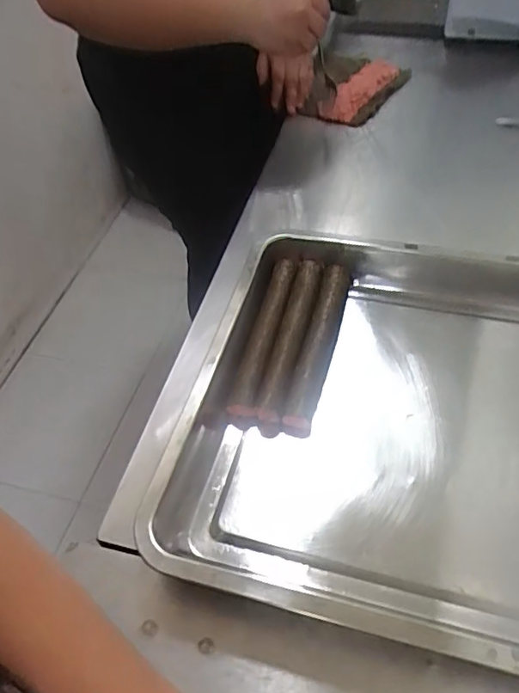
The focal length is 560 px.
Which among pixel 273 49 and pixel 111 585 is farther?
pixel 273 49

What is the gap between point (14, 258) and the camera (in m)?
1.58

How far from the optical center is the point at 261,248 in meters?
0.60

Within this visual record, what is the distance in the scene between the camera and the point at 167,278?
66.57 inches

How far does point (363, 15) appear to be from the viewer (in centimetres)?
93.9

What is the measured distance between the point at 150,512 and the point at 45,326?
1.35m

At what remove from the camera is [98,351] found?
1.69 metres

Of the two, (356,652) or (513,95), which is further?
(513,95)

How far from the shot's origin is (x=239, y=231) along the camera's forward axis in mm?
703

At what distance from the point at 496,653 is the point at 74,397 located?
145.7cm

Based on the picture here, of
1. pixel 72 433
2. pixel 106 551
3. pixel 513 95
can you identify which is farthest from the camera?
pixel 72 433

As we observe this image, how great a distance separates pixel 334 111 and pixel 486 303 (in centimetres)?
39.9

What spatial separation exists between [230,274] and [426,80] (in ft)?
1.56

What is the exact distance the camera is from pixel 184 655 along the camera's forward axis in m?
0.41

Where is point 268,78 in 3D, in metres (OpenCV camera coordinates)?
(0.014, -0.424, 0.879)

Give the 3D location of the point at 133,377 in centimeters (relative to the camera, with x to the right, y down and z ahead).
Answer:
(-37.6, 9.1, 166.2)

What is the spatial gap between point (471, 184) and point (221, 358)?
1.566ft

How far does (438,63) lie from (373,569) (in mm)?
784

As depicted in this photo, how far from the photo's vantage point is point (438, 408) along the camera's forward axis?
52.7cm

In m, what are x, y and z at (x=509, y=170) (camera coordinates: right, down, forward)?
(0.347, -0.244, 0.773)

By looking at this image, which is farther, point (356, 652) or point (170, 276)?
point (170, 276)

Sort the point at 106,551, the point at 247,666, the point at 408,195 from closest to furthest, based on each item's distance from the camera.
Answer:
1. the point at 247,666
2. the point at 106,551
3. the point at 408,195

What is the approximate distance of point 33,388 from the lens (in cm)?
161.1
